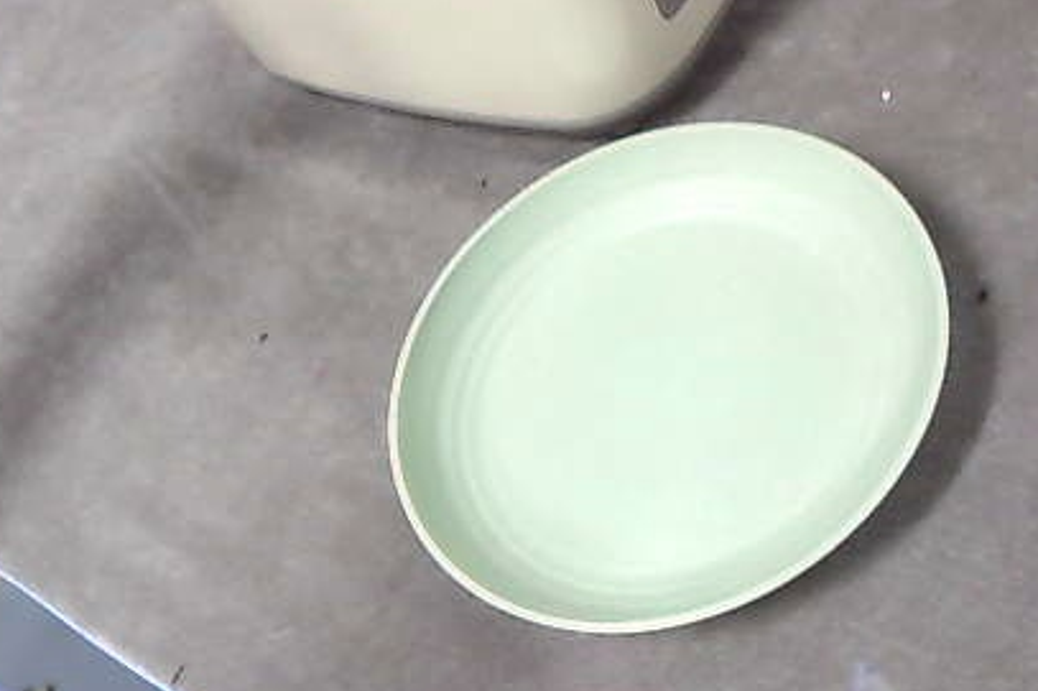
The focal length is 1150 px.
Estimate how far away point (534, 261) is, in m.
0.454
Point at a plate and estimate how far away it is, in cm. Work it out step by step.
Location: (669, 373)
Endpoints: (422, 541), (914, 213)
Size in the image = √((914 − 422)² + (541 − 213)²) = 591 px
Real size ≈ 19.8 cm
Distance = focal length × real size / size in the image = 1150 × 19.8 / 591 = 38.5 cm
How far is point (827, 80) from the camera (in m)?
0.437
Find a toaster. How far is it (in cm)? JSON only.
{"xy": [557, 8], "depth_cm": 40.8}
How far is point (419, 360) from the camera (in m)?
0.448
